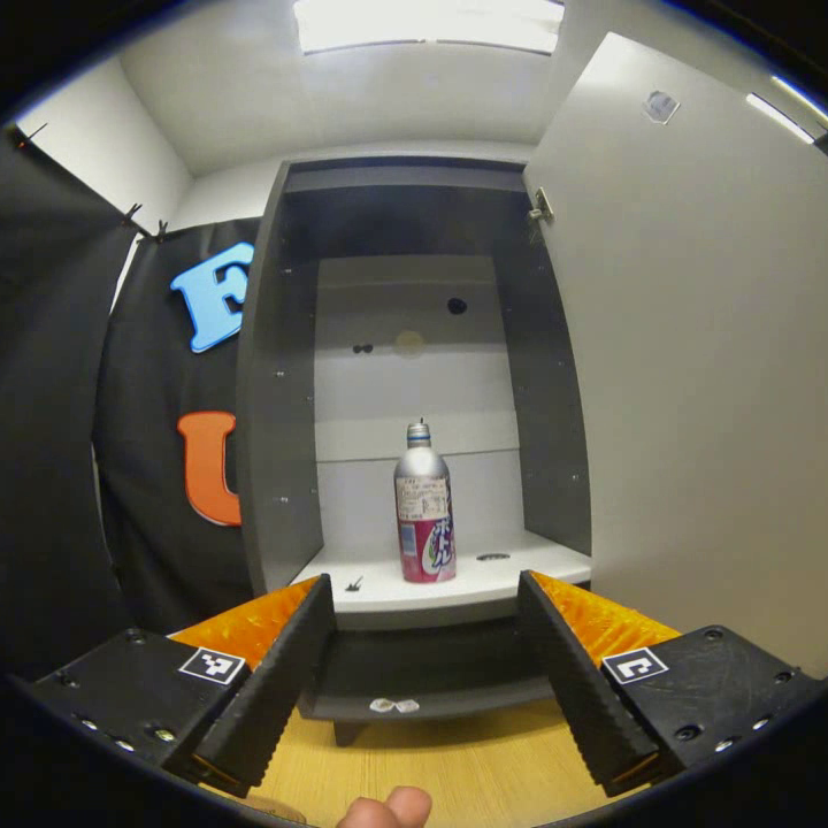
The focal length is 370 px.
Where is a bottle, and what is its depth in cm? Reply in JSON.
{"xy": [424, 510], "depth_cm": 36.7}
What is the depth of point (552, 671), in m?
0.088
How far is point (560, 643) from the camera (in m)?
0.090
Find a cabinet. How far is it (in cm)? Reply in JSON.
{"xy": [277, 414], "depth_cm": 39.7}
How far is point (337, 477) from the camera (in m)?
0.579
